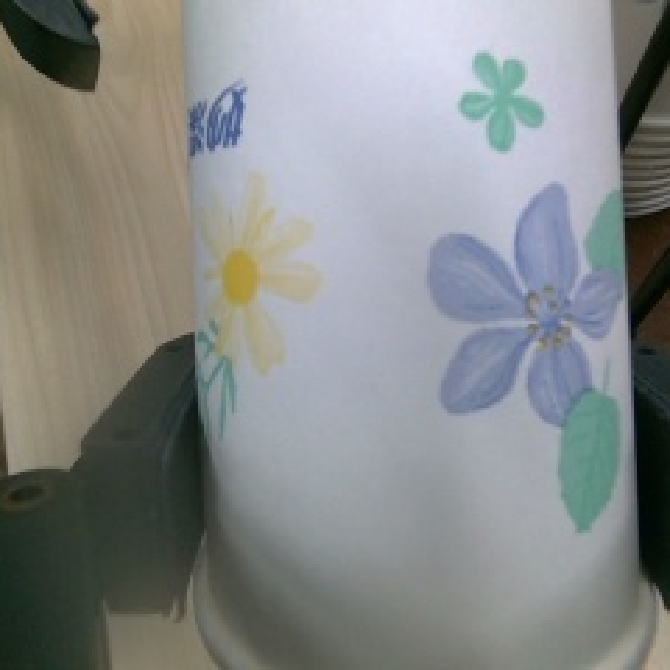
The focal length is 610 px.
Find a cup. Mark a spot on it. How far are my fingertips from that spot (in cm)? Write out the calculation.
Where the fingertips would meet: at (395, 369), depth ≈ 11.2 cm
Cup: at (414, 350), depth ≈ 5.3 cm
Ahead = object depth - fingertip depth = 5.3 - 11.2 = -5.9 cm
Right of the fingertips ≈ -0.3 cm
Down from the fingertips ≈ -0.5 cm
Total distance = √(ahead² + right² + down²) = √((-5.9)² + (-0.3)² + (-0.5)²) = 5.9 cm
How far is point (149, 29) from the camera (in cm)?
28.9
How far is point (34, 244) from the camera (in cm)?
23.8
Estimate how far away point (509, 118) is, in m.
0.054
